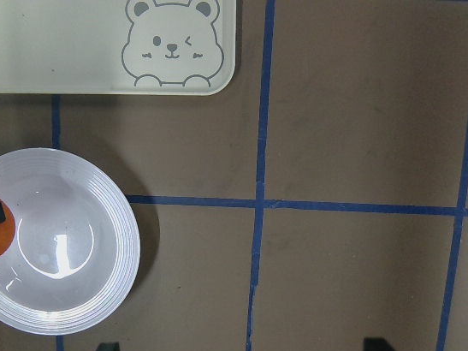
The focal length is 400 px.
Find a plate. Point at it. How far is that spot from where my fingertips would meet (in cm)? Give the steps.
Where the fingertips would meet: at (238, 348), depth ≈ 16.0 cm
Plate: at (66, 271), depth ≈ 49.3 cm
Ahead = object depth − fingertip depth = 49.3 − 16.0 = 33.3 cm
Right of the fingertips ≈ -18.9 cm
Down from the fingertips ≈ 2.4 cm
Straight-line distance = √(ahead² + right² + down²) = √(33.3² + (-18.9)² + 2.4²) = 38.4 cm
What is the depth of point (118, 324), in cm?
50.9
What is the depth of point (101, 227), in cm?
47.5
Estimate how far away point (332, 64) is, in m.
0.449
